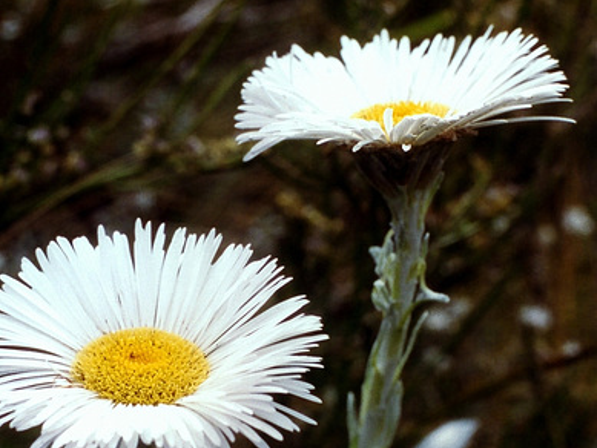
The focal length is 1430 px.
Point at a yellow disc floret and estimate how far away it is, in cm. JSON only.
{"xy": [140, 367], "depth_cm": 20.0}
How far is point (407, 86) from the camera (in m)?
0.23
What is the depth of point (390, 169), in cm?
20.5
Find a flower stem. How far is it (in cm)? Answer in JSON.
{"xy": [367, 439], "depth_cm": 22.5}
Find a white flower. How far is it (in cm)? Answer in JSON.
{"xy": [141, 352], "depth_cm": 20.4}
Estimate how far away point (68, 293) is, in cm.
21.1
